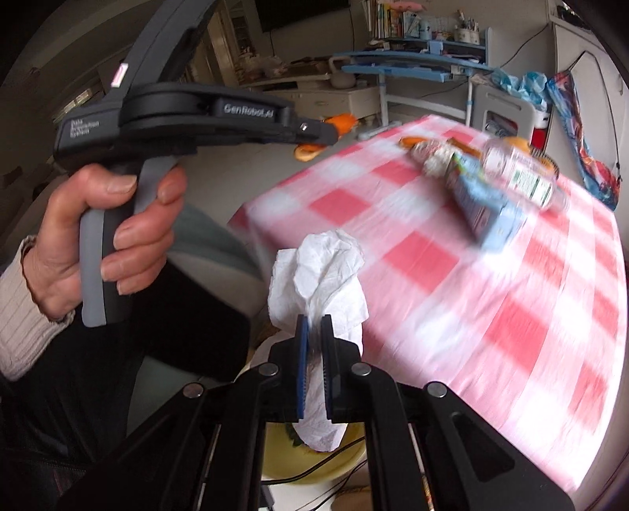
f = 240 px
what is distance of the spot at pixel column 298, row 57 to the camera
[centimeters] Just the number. 165.2
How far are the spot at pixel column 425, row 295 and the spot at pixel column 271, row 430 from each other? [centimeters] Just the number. 44.4
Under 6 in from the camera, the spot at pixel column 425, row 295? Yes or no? no
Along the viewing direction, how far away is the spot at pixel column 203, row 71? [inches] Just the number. 109.8
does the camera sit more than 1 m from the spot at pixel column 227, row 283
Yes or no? no
